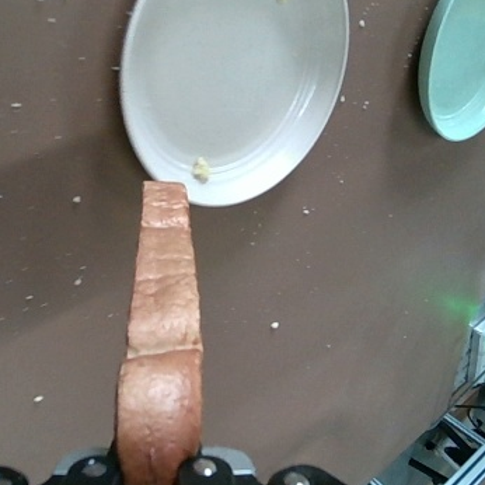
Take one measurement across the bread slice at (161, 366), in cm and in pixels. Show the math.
Real span ~ 1.8 cm
Endpoints: (122, 366), (199, 366)
Span in the image = 199 - 122 = 77 px
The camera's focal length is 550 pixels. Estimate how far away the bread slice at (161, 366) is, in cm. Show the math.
Distance = focal length * real span / span in the image = 550 * 1.8 / 77 = 12.9 cm
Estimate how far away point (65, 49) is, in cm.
31.5
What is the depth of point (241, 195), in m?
0.423
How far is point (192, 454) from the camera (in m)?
0.121
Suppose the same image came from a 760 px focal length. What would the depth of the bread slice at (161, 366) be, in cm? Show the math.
Distance = focal length * real span / span in the image = 760 * 1.8 / 77 = 17.8 cm
